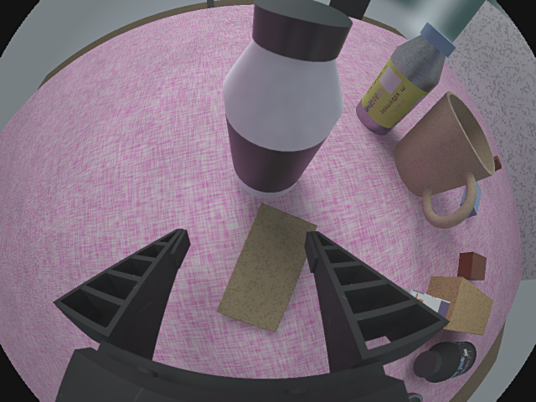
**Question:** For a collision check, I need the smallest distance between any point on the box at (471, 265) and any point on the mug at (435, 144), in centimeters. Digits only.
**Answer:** 9.7

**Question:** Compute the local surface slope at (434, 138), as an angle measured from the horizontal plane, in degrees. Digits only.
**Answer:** 86

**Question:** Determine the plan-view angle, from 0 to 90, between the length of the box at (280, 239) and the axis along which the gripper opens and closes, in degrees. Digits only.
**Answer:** 69

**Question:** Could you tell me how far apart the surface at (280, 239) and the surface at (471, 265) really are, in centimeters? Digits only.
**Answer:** 24.6

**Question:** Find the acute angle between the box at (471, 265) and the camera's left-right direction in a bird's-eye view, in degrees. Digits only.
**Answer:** 16

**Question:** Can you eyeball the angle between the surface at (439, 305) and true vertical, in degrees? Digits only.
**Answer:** 89

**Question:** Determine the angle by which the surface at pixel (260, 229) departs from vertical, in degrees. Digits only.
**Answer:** 90

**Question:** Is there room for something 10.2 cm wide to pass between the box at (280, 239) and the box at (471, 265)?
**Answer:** Yes.

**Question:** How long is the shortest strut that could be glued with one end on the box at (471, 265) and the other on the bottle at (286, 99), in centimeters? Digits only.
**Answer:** 24.2

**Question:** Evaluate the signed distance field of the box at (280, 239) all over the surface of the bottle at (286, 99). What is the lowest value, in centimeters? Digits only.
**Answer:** 0.7

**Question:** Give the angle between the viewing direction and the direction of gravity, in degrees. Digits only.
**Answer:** 16

